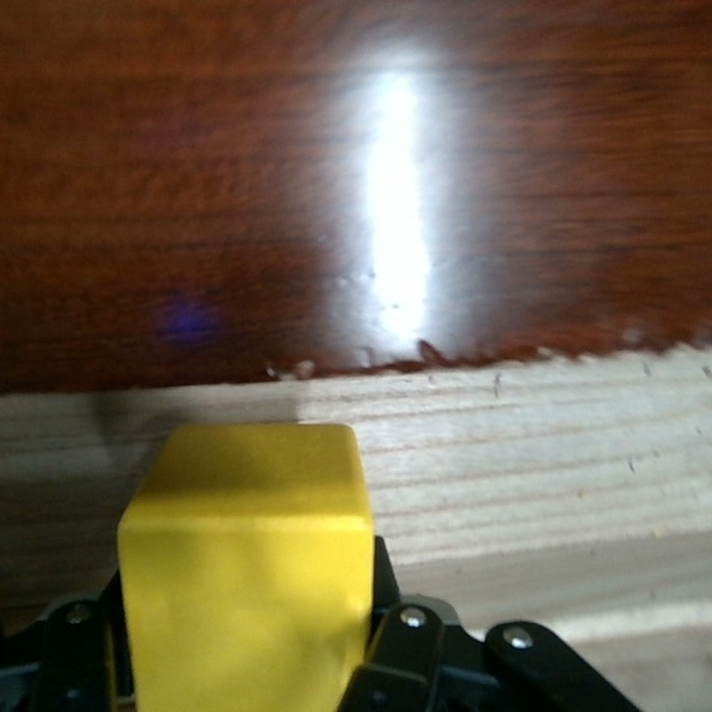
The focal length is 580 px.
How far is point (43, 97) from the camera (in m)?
0.085
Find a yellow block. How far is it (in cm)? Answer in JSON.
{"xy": [245, 533], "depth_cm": 11.3}
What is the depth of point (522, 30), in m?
0.091
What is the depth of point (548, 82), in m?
0.093
